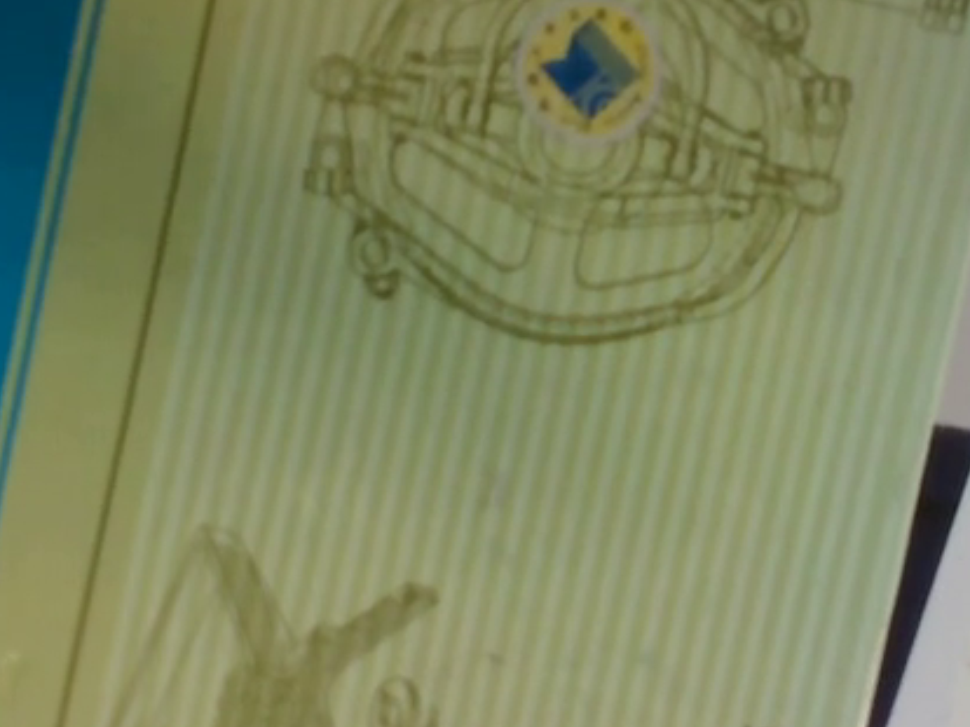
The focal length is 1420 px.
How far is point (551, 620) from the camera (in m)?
0.176
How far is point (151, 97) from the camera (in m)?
0.175
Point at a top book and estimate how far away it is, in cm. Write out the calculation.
Pixel: (511, 221)
Edges: (32, 293), (917, 477)
Size in the image = sqrt((917 - 32)^2 + (477 - 293)^2) = 904 px
Real size: about 11.1 cm
Distance from the camera = focal length * real size / size in the image = 1420 * 11.1 / 904 = 17.4 cm
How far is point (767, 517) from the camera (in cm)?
17.6
